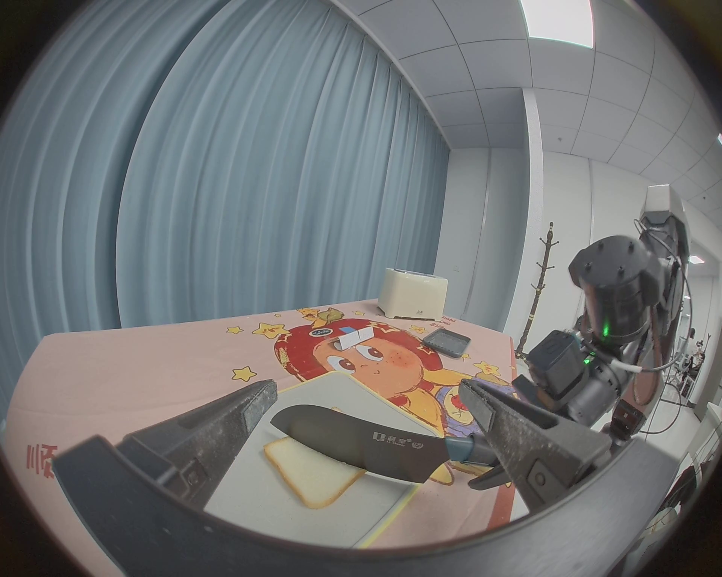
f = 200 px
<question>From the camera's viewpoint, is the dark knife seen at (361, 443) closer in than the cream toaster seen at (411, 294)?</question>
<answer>yes</answer>
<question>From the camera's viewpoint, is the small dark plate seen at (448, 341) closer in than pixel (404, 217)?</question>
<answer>yes</answer>
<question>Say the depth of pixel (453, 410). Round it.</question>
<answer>25 cm</answer>
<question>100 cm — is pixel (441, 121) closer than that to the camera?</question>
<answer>no</answer>
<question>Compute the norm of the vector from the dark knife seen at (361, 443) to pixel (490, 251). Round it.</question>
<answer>287 cm</answer>
